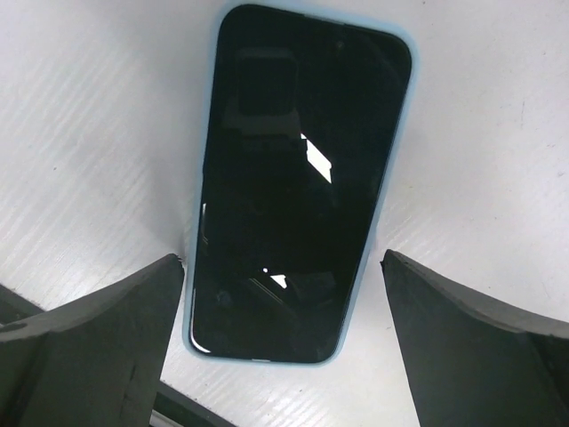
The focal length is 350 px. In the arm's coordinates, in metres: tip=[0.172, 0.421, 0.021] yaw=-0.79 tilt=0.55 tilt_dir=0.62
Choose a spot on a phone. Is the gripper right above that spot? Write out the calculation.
Phone: pixel (298, 187)
Spot straight below the gripper: (281, 254)
Offset right in the picture ≈ 0.008 m
Offset up in the picture ≈ 0.030 m
Picture right, in the arm's axes = (cos(yaw), sin(yaw)) = (cos(-0.79), sin(-0.79)) = (0.704, -0.710)
Picture up, in the arm's axes = (-sin(yaw), cos(yaw)) = (0.710, 0.704)
Move = offset right × picture right + offset up × picture up = 0.008 × (0.704, -0.710) + 0.030 × (0.710, 0.704) = (0.027, 0.015) m
New position = tip + move = (0.172, 0.421) + (0.027, 0.015) = (0.199, 0.436) m
Distance to move = √(0.027² + 0.015²) = 0.031 m
Lined up (within 0.02 m)? 0.031 ≥ 0.02, so no
